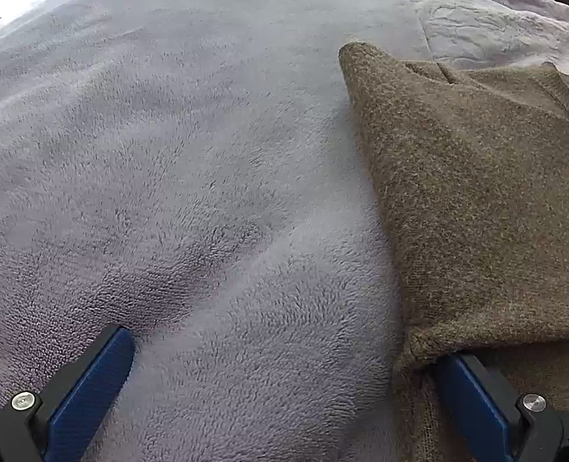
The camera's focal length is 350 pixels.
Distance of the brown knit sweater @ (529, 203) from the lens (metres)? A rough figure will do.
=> Approximately 0.12 m.
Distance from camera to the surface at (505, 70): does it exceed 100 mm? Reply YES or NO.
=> YES
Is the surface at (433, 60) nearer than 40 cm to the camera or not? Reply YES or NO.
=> YES
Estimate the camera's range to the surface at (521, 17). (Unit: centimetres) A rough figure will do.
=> Close to 26 cm.
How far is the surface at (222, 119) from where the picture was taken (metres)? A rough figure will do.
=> It's roughly 0.16 m from the lens.
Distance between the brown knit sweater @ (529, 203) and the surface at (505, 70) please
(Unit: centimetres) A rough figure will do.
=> ~14 cm
